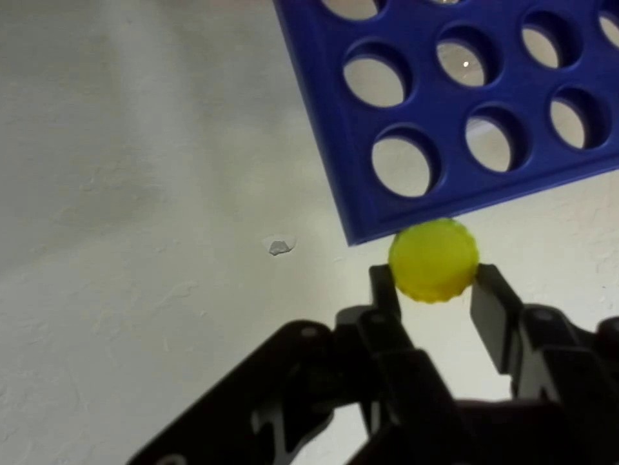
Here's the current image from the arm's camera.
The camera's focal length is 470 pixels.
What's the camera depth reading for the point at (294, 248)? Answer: 0.305 metres.
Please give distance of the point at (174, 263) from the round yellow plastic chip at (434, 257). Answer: 0.180 metres.
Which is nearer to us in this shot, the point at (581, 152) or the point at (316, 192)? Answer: The point at (581, 152).
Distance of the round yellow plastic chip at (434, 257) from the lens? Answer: 0.156 metres.
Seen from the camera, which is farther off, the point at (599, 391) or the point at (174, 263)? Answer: The point at (174, 263).
